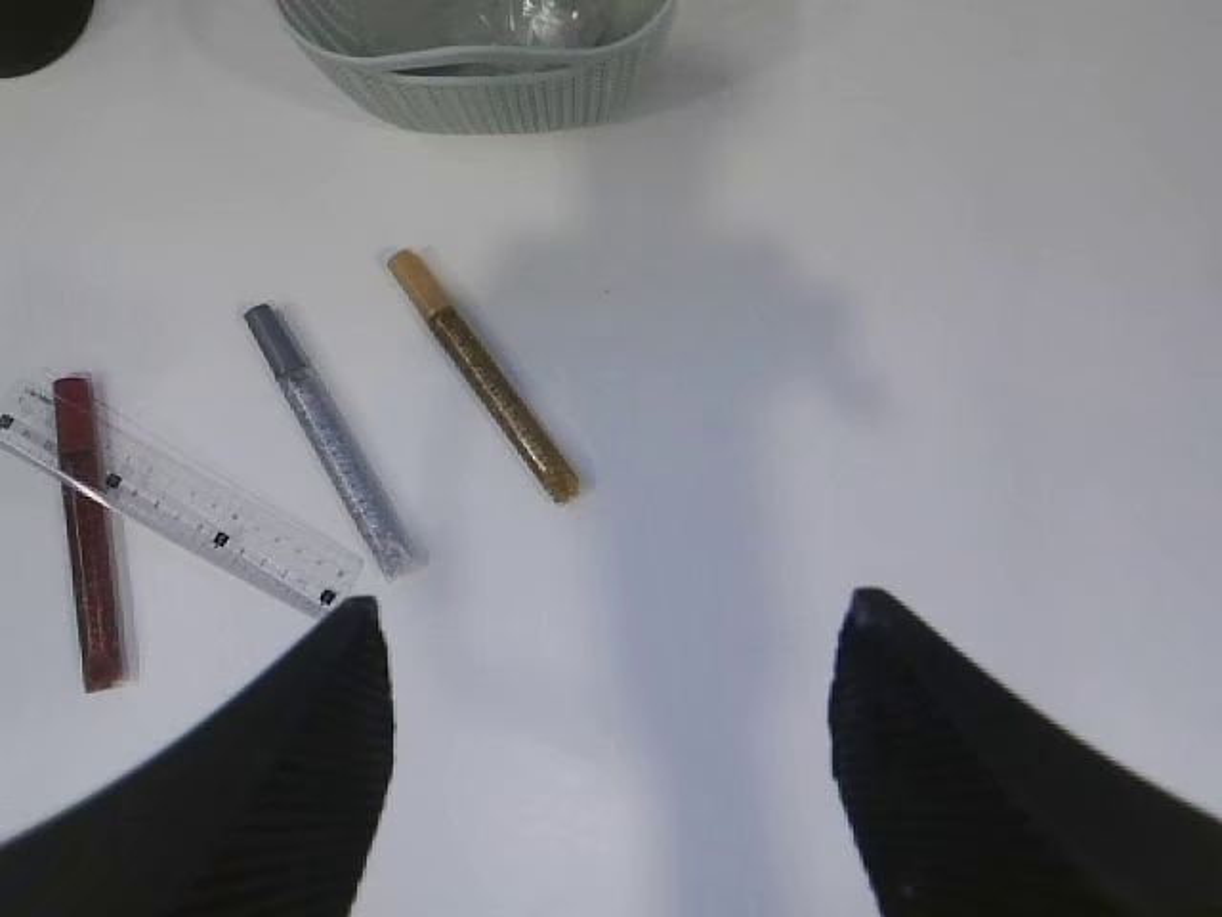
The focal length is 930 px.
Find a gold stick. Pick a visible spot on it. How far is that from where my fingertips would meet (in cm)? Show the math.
Where the fingertips would meet: at (605, 618), depth ≈ 12.1 cm
Gold stick: at (484, 377), depth ≈ 39.7 cm
Forward = object depth − fingertip depth = 39.7 − 12.1 = 27.6 cm
Right of the fingertips ≈ -5.4 cm
Down from the fingertips ≈ -4.4 cm
Distance = √(forward² + right² + down²) = √(27.6² + (-5.4)² + (-4.4)²) = 28.5 cm
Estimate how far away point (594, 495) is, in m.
0.402
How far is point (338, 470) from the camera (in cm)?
39.2
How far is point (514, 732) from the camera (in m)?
0.390
